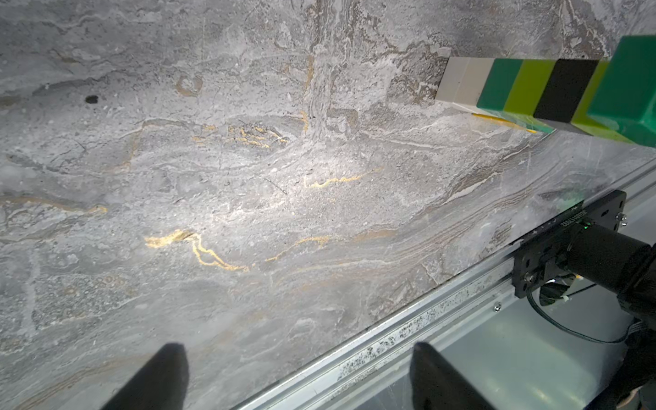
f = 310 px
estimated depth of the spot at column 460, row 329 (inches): 15.6
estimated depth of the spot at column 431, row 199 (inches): 11.5
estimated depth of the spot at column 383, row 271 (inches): 11.8
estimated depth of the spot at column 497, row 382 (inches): 19.5
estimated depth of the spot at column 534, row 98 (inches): 7.5
